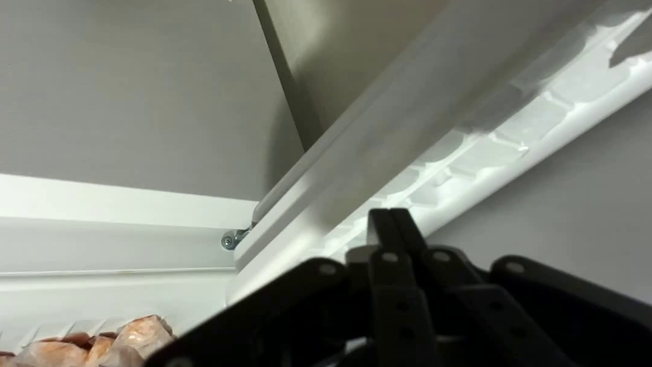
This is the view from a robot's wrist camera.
### Tell me if the white ribbed shelf at x=492, y=154 is nearer to the camera than 70 centimetres.
Yes

### Tell me if the spot at pixel x=208, y=13 is nearer to the camera than 110 centimetres.
Yes

### Tell me if the spot at pixel x=112, y=225 is nearer to the camera than 20 centimetres.
No

### Tell me if the spot at pixel x=318, y=273 is nearer to the camera than 8.5 centimetres.
No

### Tell me if the spot at pixel x=319, y=216 is nearer to the camera than 32 centimetres.
Yes

### Tell me if the spot at pixel x=415, y=337 is nearer to the camera than 20 centimetres.
Yes

### How far does the camera sit from the spot at pixel x=569, y=219? In centimetres, please. Reply in plain English.
Along the camera's viewing axis, the spot at pixel x=569, y=219 is 27.9 centimetres out.

